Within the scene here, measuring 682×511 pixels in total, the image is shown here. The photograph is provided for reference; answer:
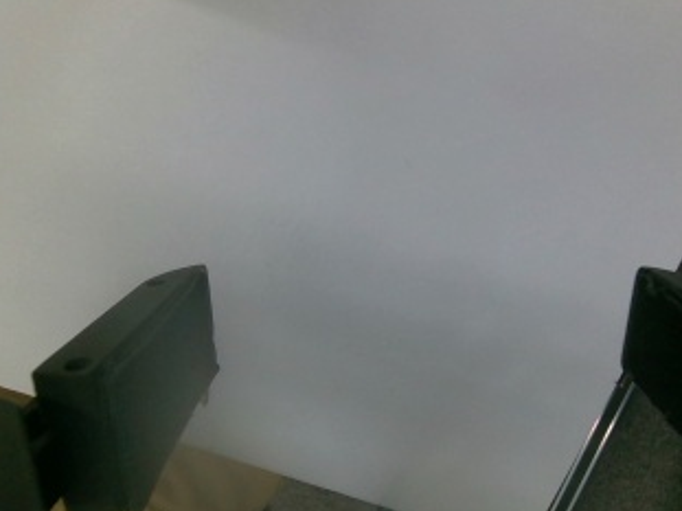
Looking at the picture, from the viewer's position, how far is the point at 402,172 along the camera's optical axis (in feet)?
0.779

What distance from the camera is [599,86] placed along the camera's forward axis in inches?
9.11

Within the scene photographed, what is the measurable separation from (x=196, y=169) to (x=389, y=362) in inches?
5.54

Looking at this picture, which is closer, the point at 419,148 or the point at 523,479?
the point at 419,148

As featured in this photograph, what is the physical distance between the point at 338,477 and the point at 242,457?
0.183ft

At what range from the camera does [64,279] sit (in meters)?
0.243

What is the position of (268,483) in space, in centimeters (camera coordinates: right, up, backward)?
(-4.1, -12.9, -27.2)

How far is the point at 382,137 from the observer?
9.20 inches

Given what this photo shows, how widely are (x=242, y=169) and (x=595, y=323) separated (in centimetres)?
20.8

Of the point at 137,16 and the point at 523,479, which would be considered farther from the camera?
the point at 523,479

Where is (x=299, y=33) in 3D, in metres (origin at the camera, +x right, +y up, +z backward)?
(-0.019, 0.103, -0.222)

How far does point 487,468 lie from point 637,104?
218 mm

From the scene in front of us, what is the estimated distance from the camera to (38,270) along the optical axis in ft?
0.792

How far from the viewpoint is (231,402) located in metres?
0.261

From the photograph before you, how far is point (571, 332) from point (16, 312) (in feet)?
0.953

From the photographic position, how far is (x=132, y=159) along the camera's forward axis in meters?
0.232

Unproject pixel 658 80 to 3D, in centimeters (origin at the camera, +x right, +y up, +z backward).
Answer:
(16.3, 9.0, -23.2)

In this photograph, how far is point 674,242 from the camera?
25.0cm

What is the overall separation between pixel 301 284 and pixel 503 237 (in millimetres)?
109

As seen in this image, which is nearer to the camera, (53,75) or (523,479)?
(53,75)

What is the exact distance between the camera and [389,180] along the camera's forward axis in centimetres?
23.8
